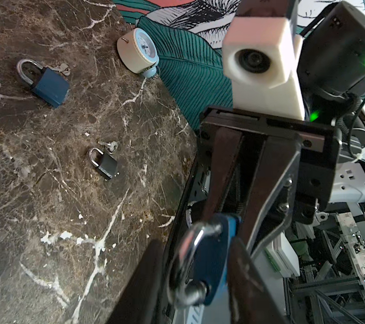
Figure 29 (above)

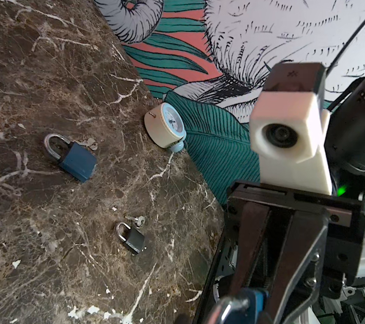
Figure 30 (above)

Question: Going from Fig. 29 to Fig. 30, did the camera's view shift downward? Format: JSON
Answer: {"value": "no"}

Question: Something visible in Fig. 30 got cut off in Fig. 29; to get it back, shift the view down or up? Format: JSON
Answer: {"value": "up"}

